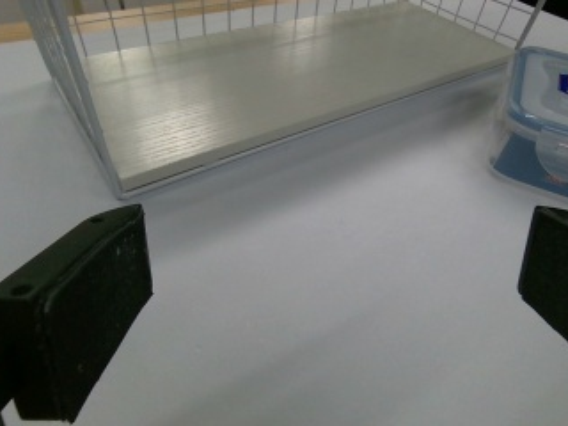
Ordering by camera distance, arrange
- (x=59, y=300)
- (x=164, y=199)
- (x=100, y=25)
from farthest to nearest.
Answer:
(x=100, y=25)
(x=164, y=199)
(x=59, y=300)

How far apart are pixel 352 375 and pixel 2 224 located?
197mm

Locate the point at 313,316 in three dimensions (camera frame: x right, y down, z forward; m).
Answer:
(0.014, 0.050, 0.183)

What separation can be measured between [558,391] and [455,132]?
19.6cm

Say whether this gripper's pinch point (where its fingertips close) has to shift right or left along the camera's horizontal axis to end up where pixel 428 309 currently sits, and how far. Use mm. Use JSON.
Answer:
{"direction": "right", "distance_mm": 59}

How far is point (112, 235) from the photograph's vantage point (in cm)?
7.6

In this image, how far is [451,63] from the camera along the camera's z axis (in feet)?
1.146

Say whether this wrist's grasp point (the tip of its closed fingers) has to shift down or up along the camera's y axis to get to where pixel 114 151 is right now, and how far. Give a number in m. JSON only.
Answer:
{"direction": "up", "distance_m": 0.043}

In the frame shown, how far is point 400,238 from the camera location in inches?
8.67

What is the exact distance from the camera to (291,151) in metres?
0.268

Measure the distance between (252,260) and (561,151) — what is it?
7.91 inches

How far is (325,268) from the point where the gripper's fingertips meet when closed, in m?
0.094

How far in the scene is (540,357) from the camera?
6.88 inches

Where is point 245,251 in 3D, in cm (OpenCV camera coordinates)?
(-2.0, 2.1, 20.8)

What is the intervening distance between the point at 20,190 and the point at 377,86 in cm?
26.1

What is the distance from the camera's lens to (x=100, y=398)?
15.3 centimetres

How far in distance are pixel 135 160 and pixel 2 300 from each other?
0.602 feet

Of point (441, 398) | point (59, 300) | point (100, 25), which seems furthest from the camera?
point (100, 25)

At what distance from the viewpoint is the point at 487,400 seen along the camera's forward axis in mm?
161

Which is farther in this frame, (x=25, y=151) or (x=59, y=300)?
(x=25, y=151)

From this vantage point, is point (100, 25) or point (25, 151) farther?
point (100, 25)

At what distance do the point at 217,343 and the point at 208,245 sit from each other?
0.182ft

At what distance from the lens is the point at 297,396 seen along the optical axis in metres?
0.158

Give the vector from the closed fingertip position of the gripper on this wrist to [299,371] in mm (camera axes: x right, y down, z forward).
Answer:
(-7, 62, 53)

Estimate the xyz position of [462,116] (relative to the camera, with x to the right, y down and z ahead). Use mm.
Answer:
(149, -81, 316)

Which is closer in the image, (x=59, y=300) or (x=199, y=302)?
(x=59, y=300)

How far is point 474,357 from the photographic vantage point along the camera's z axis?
174mm
